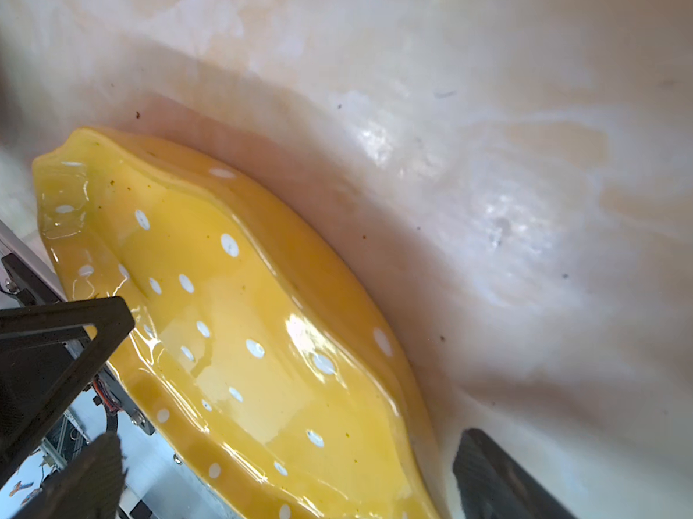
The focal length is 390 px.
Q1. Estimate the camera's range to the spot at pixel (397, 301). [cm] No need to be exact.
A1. Estimated at 11 centimeters.

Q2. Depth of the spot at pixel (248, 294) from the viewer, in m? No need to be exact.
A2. That's 0.13 meters.

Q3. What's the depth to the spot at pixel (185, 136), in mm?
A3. It's 114 millimeters away.

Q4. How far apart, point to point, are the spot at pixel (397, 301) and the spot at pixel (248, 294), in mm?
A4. Roughly 49 millimeters.

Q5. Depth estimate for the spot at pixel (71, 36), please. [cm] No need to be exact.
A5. Maybe 12 centimeters.

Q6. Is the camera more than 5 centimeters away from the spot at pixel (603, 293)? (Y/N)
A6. Y

